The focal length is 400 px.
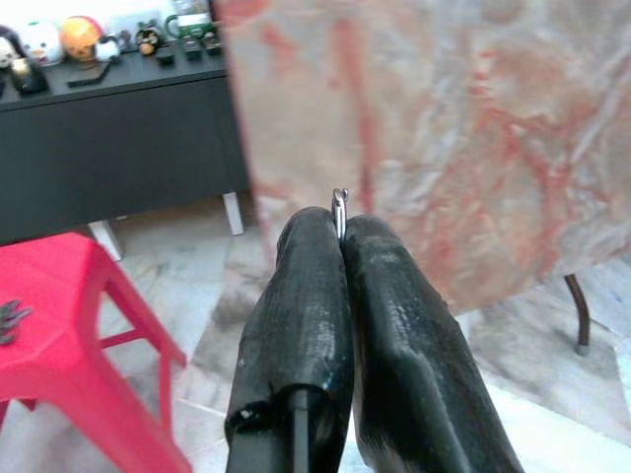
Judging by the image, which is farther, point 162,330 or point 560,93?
point 162,330

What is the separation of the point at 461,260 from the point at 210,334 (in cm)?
71.0

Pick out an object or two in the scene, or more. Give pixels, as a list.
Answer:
- thin metal ring [341,212]

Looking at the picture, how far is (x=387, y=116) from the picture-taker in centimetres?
46.9

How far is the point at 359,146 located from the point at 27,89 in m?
0.85

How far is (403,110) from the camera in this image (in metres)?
0.47

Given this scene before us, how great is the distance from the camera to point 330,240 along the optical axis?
0.08 metres

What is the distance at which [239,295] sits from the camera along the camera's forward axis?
47.13 inches

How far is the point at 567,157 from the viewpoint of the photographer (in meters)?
0.62

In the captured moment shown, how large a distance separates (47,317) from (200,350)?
548mm

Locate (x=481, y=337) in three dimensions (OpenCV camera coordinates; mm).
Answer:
(420, 265, 1001)

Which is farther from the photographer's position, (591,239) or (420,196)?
(591,239)

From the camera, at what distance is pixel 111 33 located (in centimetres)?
120.6

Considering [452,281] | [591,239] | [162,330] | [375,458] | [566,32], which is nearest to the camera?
[375,458]

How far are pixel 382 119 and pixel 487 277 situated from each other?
15.42 inches

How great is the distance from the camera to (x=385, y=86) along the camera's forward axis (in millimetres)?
448

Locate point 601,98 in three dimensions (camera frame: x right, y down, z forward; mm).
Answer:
(420, -196, 580)

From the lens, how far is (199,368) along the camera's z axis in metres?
0.99
